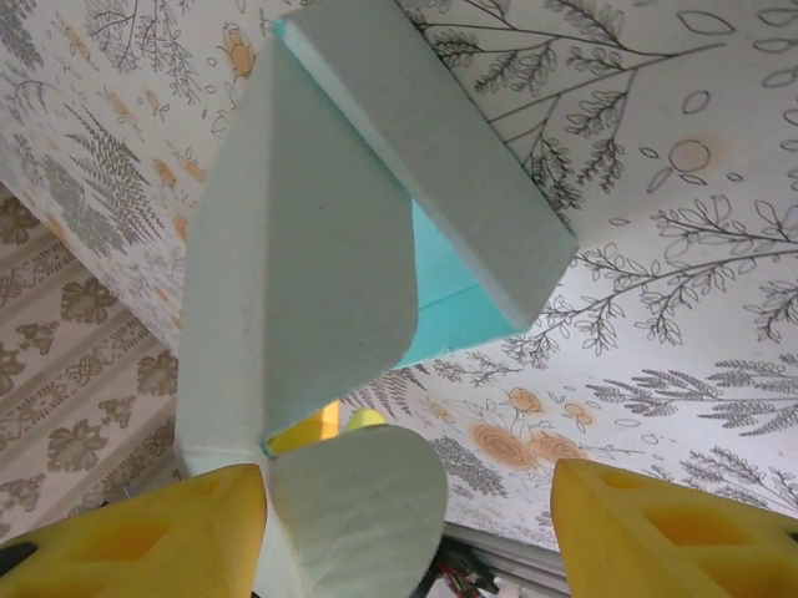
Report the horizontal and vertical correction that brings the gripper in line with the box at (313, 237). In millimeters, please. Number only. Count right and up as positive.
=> (-21, 37)
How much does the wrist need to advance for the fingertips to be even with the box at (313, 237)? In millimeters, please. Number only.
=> 38
